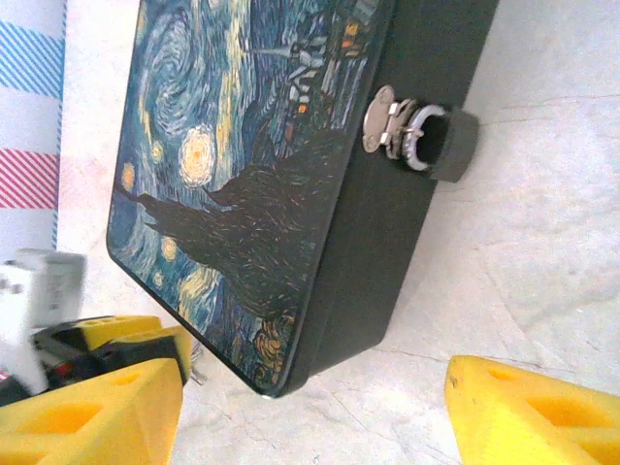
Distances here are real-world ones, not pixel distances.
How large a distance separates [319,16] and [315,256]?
0.289ft

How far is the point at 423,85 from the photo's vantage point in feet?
0.494

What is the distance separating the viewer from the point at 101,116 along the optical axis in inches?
18.01

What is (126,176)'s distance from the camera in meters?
0.236

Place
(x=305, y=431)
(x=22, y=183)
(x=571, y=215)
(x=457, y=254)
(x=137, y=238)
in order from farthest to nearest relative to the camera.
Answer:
(x=22, y=183), (x=305, y=431), (x=137, y=238), (x=457, y=254), (x=571, y=215)

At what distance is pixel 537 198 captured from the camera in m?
0.170

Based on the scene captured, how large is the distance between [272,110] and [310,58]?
2.5 cm

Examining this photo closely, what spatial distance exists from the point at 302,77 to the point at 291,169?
0.035 m

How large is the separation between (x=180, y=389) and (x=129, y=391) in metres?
0.022

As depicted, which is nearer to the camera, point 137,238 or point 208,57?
point 208,57

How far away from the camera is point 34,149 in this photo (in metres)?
0.576

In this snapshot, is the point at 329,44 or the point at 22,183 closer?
the point at 329,44

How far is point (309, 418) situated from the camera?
257 millimetres

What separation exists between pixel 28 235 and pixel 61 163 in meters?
0.140

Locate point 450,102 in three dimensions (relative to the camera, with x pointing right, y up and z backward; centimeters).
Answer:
(6.4, 5.9, -17.3)

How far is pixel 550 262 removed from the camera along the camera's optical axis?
167 millimetres

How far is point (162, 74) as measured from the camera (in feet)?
0.682

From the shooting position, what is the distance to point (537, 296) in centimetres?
17.1

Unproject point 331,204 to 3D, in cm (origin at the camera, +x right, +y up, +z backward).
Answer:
(0.8, 1.0, -13.8)

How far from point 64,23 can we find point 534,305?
0.709 metres

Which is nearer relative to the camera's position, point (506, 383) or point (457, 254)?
point (506, 383)

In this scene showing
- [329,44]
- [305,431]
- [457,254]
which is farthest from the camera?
[305,431]

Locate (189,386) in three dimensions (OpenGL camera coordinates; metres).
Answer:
(-0.110, -0.142, -0.347)
